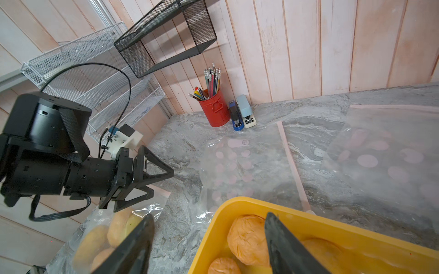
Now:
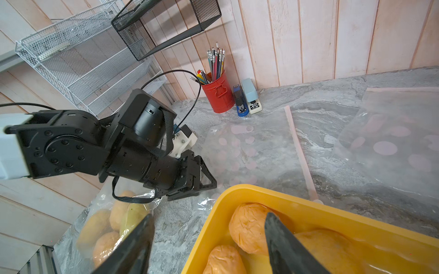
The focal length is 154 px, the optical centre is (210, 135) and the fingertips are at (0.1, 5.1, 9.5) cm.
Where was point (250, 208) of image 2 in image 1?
[247, 220]
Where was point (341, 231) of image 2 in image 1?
[331, 240]
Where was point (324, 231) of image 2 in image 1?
[316, 240]
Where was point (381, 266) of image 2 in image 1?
[369, 271]
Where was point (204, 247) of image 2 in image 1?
[204, 259]
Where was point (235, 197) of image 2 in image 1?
[233, 210]
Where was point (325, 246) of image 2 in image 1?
[317, 254]
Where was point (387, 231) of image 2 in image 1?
[374, 239]
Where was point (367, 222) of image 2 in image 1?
[356, 230]
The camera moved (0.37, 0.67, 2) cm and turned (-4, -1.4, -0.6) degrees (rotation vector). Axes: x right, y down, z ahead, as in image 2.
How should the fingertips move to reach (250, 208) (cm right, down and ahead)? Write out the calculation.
Same point in image 1: (247, 220)
Lens distortion: small
Without the rotation = (247, 220) rotated by (4, 1.4, 0.6) degrees = (249, 207)
Shift in x = 249 - 250 = -1 px, too small to triangulate
Depth by eye ≈ 24.8 cm
Right of the camera ≈ 6.5 cm
Down from the camera ≈ 11.1 cm
From the fingertips = (right, down, depth) - fingertips = (6.5, 11.1, 24.8) - (0.1, 5.1, 9.5) = (6.4, 6.0, 15.3) cm
Between the fingers? no
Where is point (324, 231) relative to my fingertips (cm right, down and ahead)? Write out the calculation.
Same point in image 1: (316, 240)
Lens distortion: small
Without the rotation = (316, 240) rotated by (4, 1.4, 0.6) degrees = (316, 228)
Shift in x = 316 - 324 = -8 px, too small to triangulate
Depth by eye ≈ 19.5 cm
Right of the camera ≈ 14.5 cm
Down from the camera ≈ 11.5 cm
From the fingertips = (right, down, depth) - fingertips = (14.5, 11.5, 19.5) - (0.1, 5.1, 9.5) = (14.4, 6.4, 10.0) cm
Between the fingers? no
